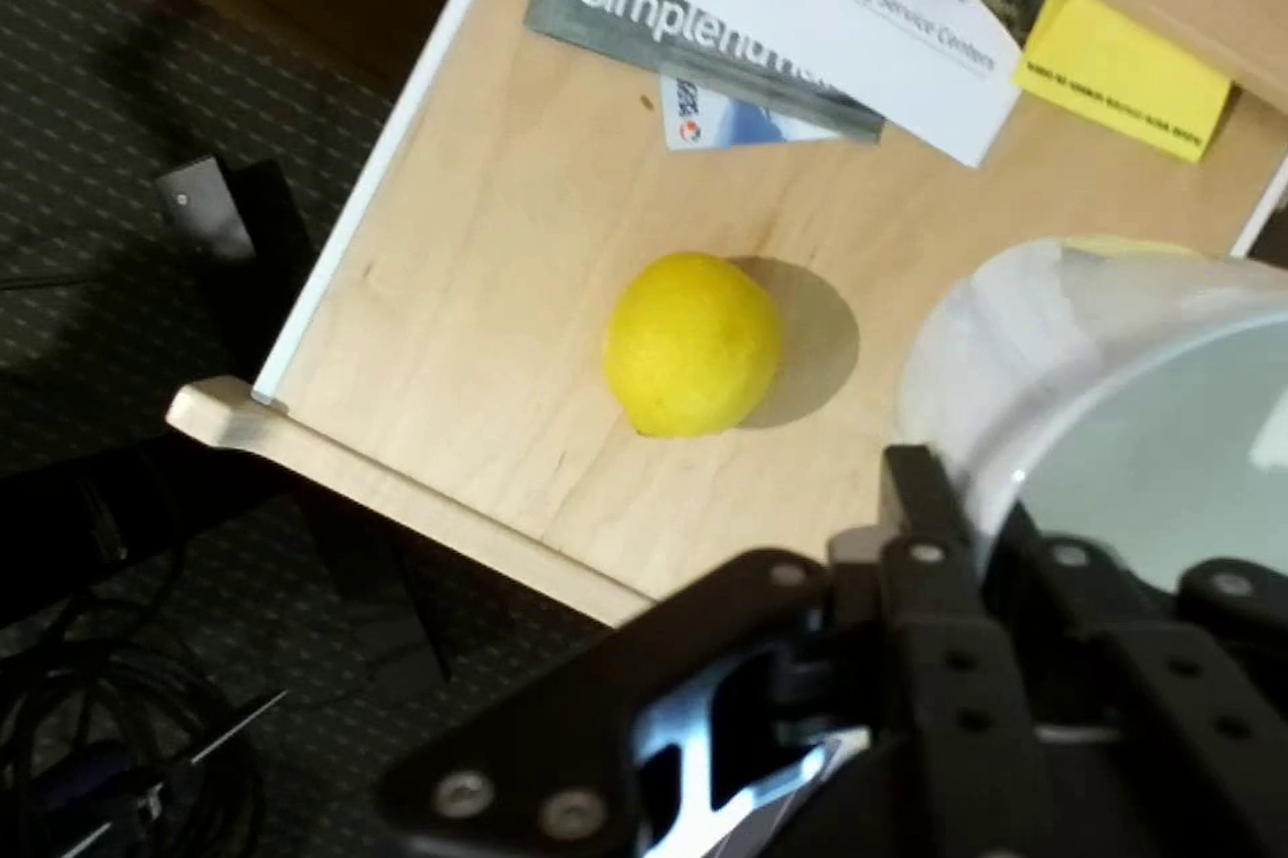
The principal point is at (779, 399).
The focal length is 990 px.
What are the camera-frame x, y, z coordinates of the lemon, in centimeters? The axes are x right, y up, z forward.
-3.1, 2.1, 36.6
Write the position of the yellow packet relative to the camera as x, y, z, in centimeters, using the axes x right, y up, z forward.
14.3, 13.6, 41.1
